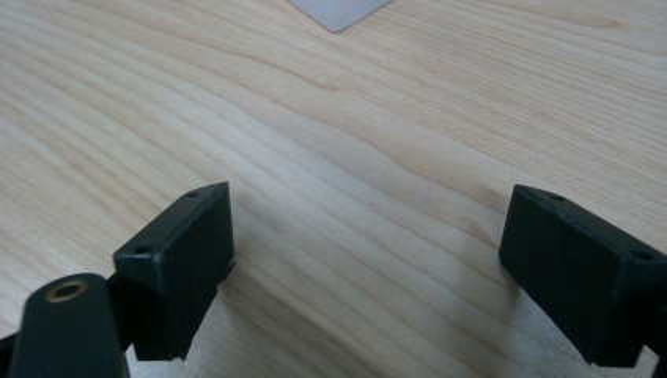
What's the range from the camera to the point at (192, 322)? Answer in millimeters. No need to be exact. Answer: 71
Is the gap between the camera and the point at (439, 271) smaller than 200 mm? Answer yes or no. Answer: Yes.
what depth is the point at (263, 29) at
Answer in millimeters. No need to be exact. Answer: 147
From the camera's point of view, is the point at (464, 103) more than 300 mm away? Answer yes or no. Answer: No.
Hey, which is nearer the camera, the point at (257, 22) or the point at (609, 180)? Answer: point at (609, 180)
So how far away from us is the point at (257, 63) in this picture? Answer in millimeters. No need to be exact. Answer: 138
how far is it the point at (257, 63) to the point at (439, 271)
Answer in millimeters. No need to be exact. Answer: 104
